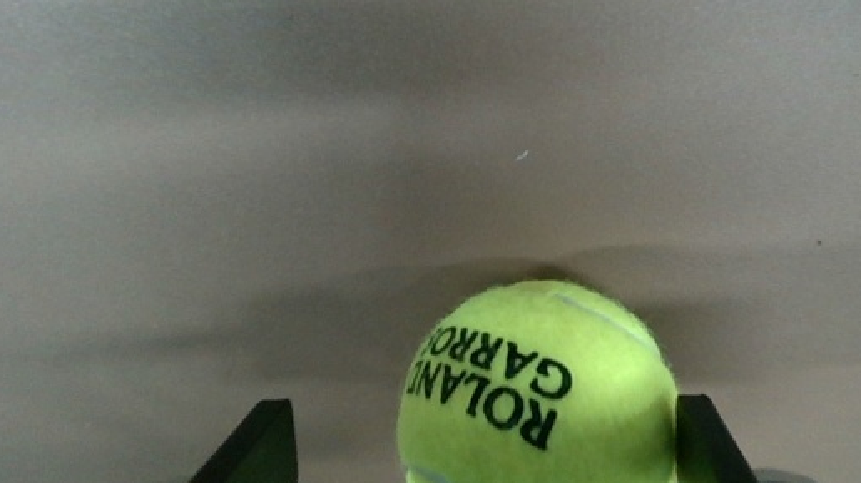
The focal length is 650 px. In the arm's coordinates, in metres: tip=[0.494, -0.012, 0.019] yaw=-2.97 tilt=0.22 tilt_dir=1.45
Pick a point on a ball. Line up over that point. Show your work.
Ball: at (540, 420)
Spot straight below the gripper: (485, 411)
Error right in the picture ≈ 0.015 m
Error up in the picture ≈ 0.022 m
Picture right, in the arm's axes = (cos(yaw), sin(yaw)) = (cos(-2.97), sin(-2.97)) = (-0.985, -0.171)
Picture up, in the arm's axes = (-sin(yaw), cos(yaw)) = (0.171, -0.985)
Move = error right * picture right + error up * picture up = 0.015 * (-0.985, -0.171) + 0.022 * (0.171, -0.985) = (-0.011, -0.024) m
Target = tip + move = (0.494, -0.012) + (-0.011, -0.024) = (0.483, -0.036) m
Distance to move = sqrt((-0.011)^2 + (-0.024)^2) = 0.026 m
Lined up before the move (within 0.02 m)? 0.026 >= 0.02, so no
